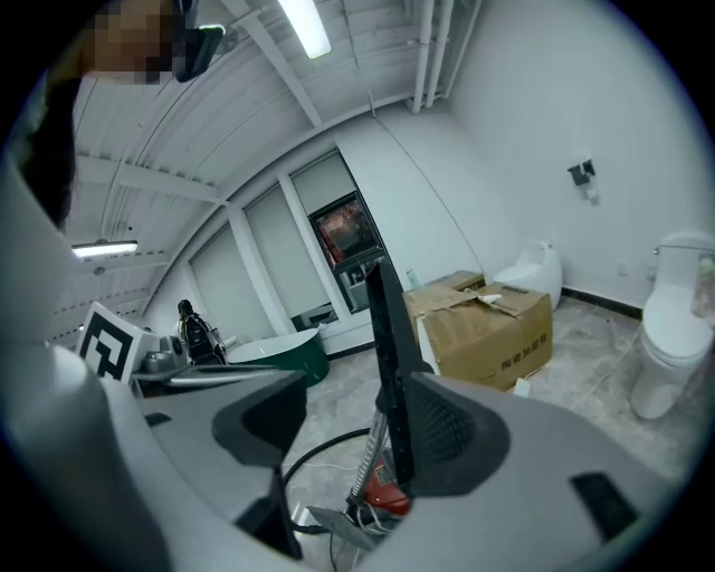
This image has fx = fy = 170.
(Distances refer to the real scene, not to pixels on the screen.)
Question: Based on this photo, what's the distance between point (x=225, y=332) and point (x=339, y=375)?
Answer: 232 centimeters

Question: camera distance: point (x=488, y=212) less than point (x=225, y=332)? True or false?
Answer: true

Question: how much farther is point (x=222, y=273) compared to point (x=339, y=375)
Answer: 61 centimeters

